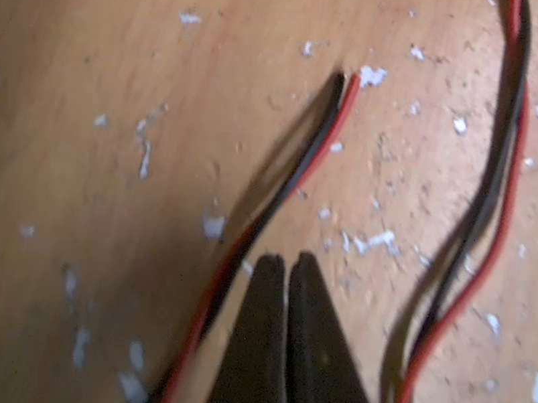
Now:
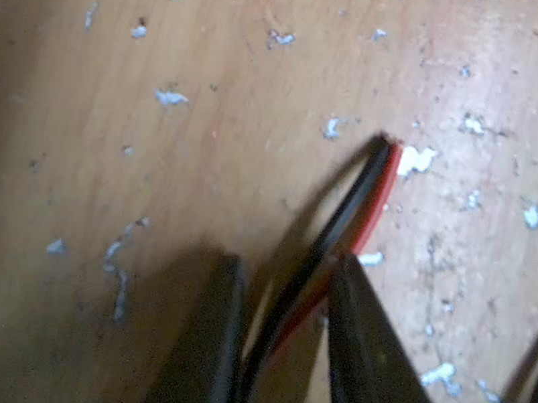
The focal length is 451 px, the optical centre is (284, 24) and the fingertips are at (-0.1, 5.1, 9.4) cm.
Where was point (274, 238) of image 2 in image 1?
[261, 125]
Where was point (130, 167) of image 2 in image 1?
[157, 67]
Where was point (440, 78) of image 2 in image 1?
[392, 16]
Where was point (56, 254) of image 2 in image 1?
[101, 125]
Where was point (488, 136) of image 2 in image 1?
[427, 62]
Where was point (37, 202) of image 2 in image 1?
[89, 87]
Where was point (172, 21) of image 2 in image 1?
out of view
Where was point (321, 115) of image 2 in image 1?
[300, 38]
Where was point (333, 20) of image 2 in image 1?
out of view
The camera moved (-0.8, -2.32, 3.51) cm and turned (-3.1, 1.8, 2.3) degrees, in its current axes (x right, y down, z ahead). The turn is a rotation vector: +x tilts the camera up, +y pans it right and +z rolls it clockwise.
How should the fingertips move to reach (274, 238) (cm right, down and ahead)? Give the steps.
Same point in image 1: (261, 125)
Lens distortion: small
With the camera's turn undone = (261, 125) rotated by (3.1, -1.8, -2.3) degrees = (251, 101)
Parallax in y = 101 - 238 = -137 px
Pixels from centre = 101 - 24 = 77 px
Depth = (focal length · move down - pixels from centre · move ahead) / parallax = (451 · (-2.32) - 77 · 3.51) / (-137) = (-1046.32 - 270.27) / (-137) = -1316.59 / (-137) = 9.6 cm
Right of the camera ≈ -0.2 cm
Down from the camera ≈ 4.3 cm
From the fingertips = (right, down, depth) - fingertips = (-0.2, 4.3, 9.6) - (-0.1, 5.1, 9.4) = (-0.1, -0.8, 0.2) cm
Between the fingers? maybe
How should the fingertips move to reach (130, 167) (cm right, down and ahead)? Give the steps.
Same point in image 1: (157, 67)
Lens distortion: small
With the camera's turn undone = (157, 67) rotated by (3.1, -1.8, -2.3) degrees = (143, 48)
Parallax in y = 48 - 167 = -119 px
Pixels from centre = 48 - 24 = 24 px
Depth = (focal length · move down - pixels from centre · move ahead) / parallax = (451 · (-2.32) - 24 · 3.51) / (-119) = (-1046.32 - 84.24) / (-119) = -1130.56 / (-119) = 9.5 cm
Right of the camera ≈ -3.3 cm
Down from the camera ≈ 2.8 cm
From the fingertips = (right, down, depth) - fingertips = (-3.3, 2.8, 9.5) - (-0.1, 5.1, 9.4) = (-3.2, -2.3, 0.1) cm
Between the fingers? no
